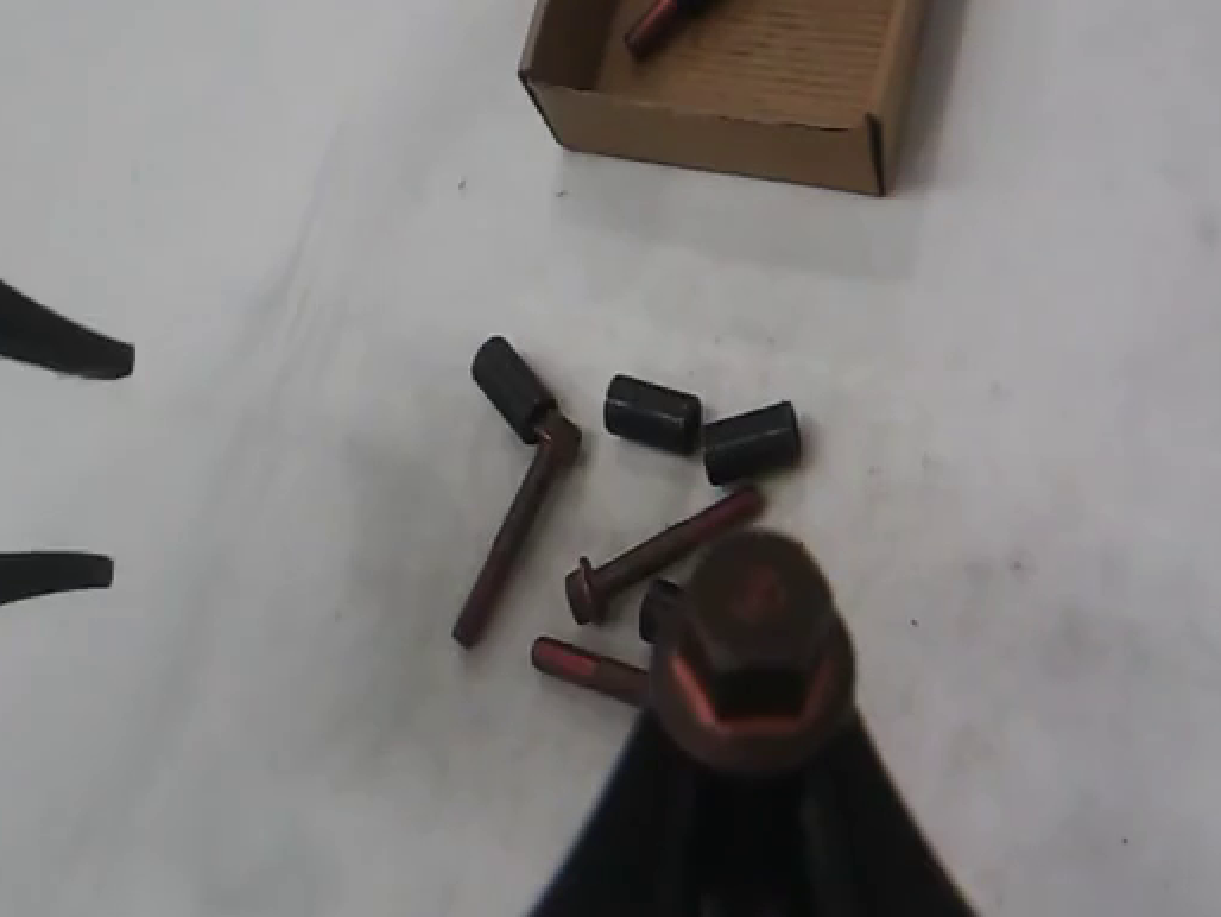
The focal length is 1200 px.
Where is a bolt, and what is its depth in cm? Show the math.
Position in the image: (592, 585)
Edges: (571, 603), (741, 490)
Span in the image = √((741 - 571)² + (603 - 490)²) = 204 px
True span ≈ 6.7 cm
Distance from the camera = focal length · true span / span in the image = 1200 · 6.7 / 204 = 39.4 cm
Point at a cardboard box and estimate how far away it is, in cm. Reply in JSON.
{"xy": [782, 84], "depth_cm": 45.8}
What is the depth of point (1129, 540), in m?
0.368
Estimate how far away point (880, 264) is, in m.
0.425
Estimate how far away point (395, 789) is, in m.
0.396
